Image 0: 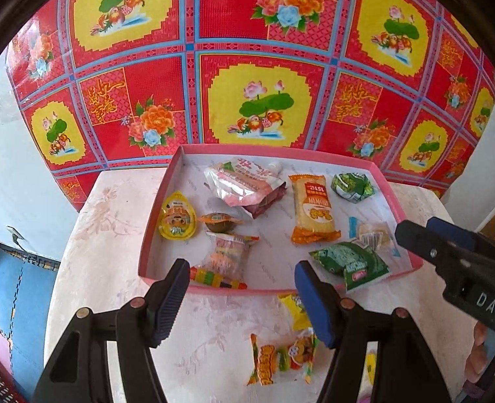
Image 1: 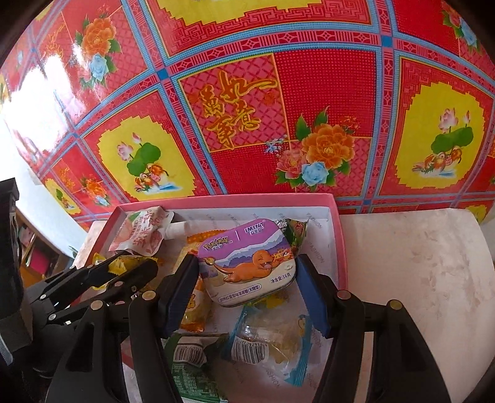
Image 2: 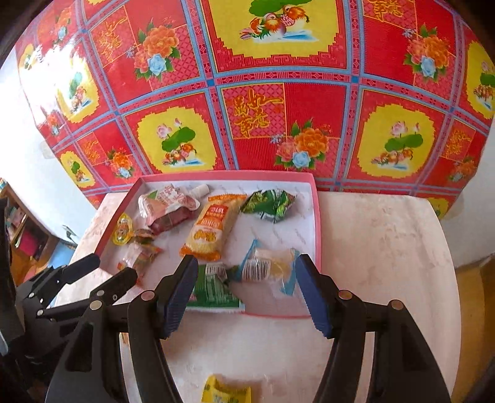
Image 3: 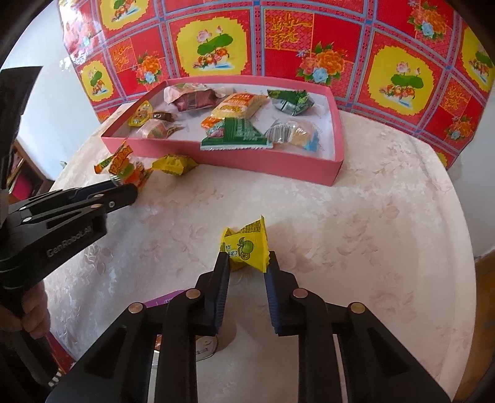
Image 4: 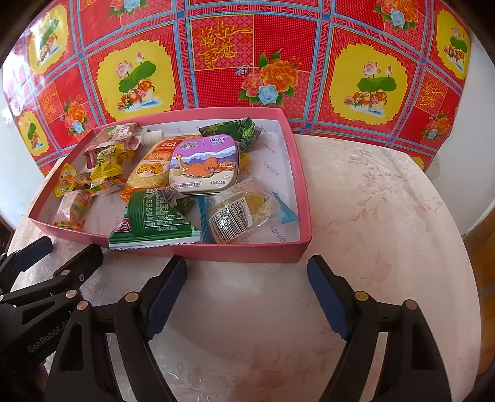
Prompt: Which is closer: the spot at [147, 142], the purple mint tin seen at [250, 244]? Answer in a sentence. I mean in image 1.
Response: I'd say the purple mint tin seen at [250, 244].

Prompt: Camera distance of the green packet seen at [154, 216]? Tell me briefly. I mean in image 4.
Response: 9 centimeters or so.

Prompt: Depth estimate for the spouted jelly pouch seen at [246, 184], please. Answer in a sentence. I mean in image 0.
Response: I'd say 18 centimeters.

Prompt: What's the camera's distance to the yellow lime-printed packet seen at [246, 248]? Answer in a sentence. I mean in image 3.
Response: That's 11 centimeters.

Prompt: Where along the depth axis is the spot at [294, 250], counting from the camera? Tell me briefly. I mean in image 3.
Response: Maybe 13 centimeters.

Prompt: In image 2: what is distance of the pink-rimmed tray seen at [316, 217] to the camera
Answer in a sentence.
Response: The depth is 19 centimeters.

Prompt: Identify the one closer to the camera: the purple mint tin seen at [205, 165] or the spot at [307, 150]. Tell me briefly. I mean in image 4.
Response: Should be the purple mint tin seen at [205, 165].

